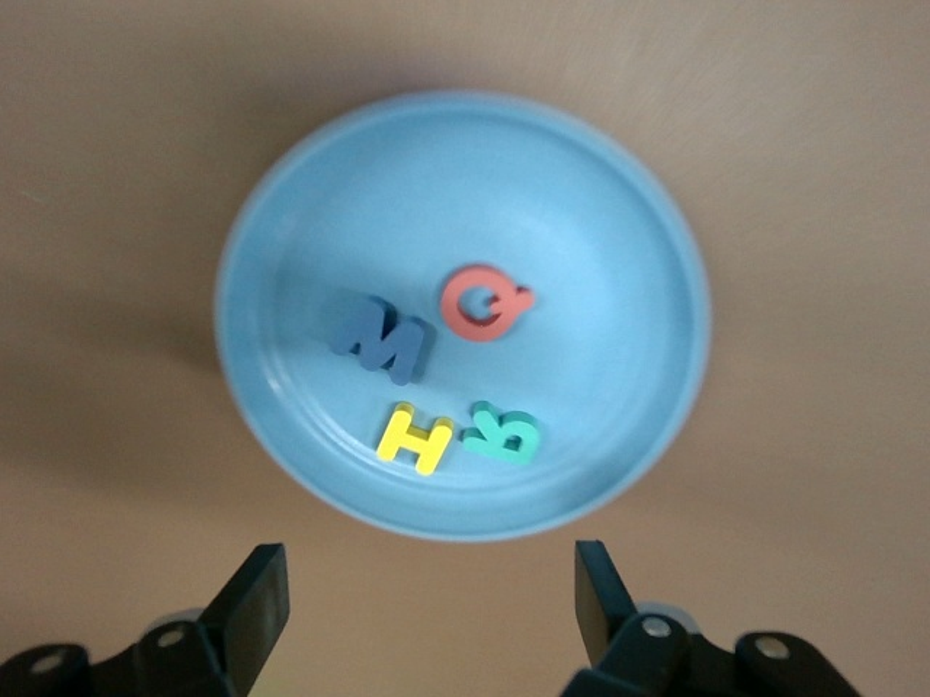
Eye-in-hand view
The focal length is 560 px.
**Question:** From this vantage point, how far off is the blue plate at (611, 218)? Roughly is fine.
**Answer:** 0.22 m

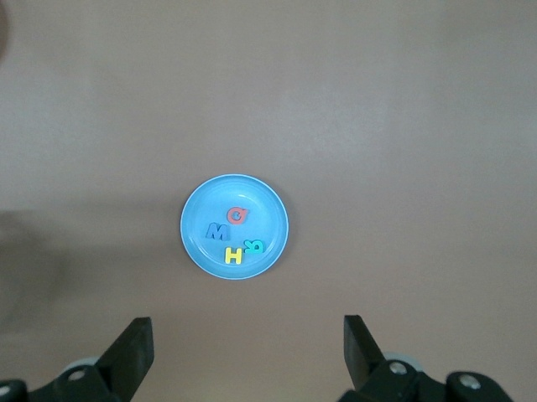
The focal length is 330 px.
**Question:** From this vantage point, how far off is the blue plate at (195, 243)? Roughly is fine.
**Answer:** 0.61 m

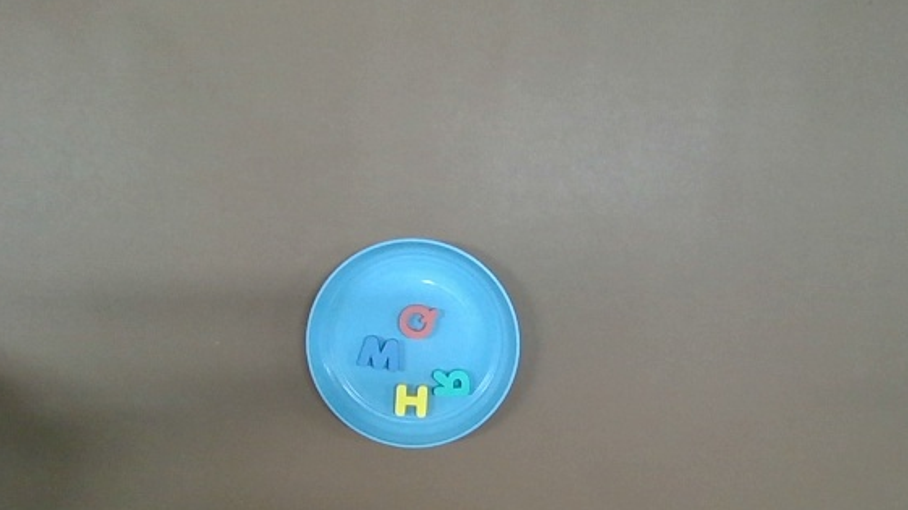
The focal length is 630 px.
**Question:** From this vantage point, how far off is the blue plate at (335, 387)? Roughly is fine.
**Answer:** 0.59 m

